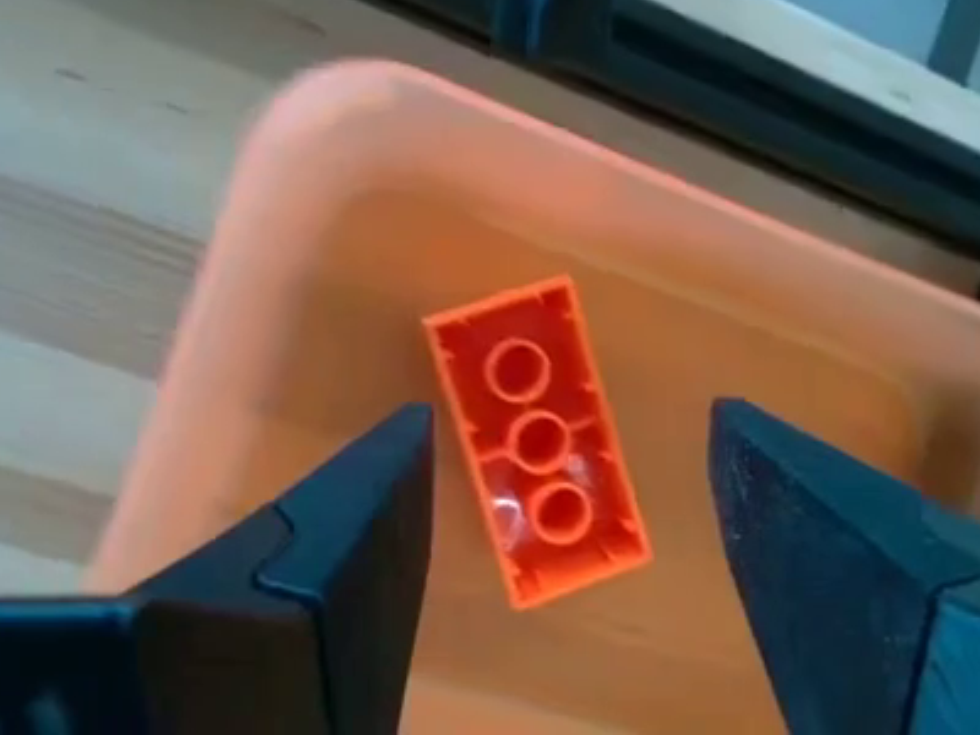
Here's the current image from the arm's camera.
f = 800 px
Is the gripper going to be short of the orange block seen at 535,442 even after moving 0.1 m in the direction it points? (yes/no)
no
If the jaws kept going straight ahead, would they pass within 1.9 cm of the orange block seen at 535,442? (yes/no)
no
